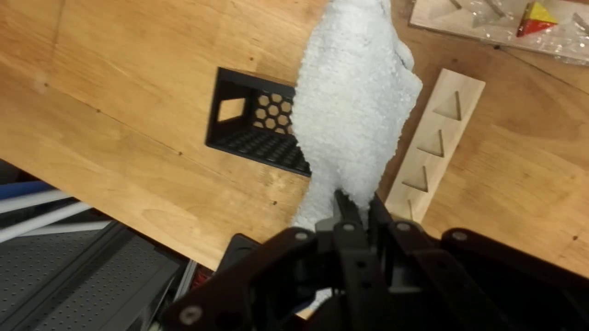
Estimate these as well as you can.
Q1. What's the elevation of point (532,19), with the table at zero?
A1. 2.8 centimeters

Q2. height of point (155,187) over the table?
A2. 0.0 centimeters

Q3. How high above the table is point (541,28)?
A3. 2.9 centimeters

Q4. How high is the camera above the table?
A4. 44.7 centimeters

